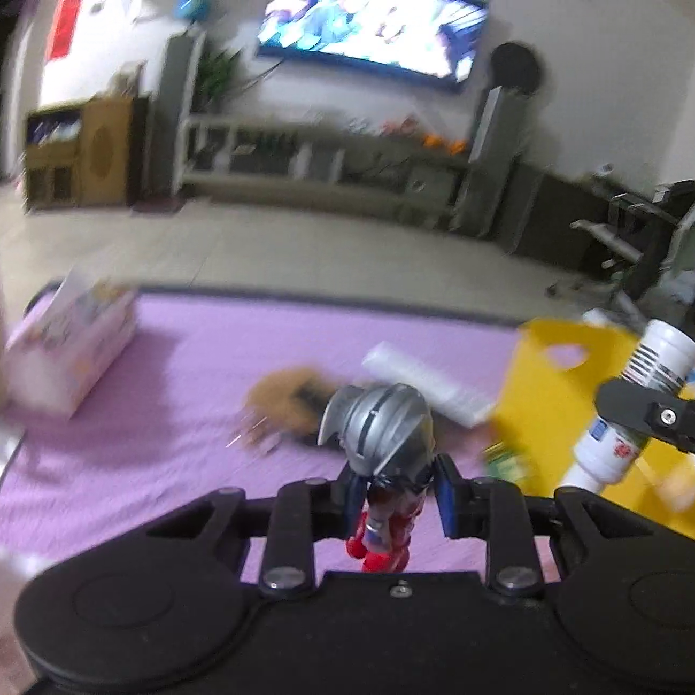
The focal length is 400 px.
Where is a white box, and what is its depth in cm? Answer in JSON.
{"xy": [427, 380], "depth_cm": 35.2}
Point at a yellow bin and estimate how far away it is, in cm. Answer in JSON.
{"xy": [545, 396], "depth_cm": 33.4}
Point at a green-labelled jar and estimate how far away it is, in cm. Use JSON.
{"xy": [508, 460], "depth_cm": 33.2}
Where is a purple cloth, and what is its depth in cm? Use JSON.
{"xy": [182, 375], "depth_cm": 35.2}
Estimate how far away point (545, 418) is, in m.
0.335
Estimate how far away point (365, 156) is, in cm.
212.3
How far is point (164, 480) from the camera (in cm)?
25.8
